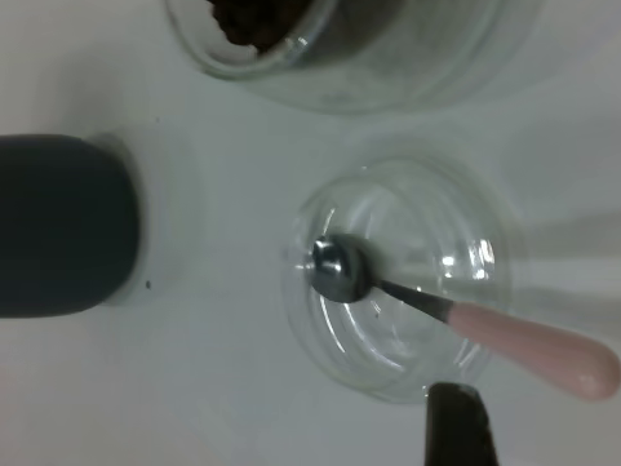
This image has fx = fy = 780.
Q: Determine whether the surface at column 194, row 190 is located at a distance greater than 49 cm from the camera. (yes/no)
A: No.
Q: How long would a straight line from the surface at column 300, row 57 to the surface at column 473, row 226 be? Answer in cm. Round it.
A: 9 cm.
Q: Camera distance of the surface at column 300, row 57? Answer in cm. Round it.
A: 21 cm.
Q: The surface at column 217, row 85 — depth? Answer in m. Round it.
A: 0.35 m.
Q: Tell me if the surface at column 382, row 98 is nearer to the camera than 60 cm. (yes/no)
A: Yes.
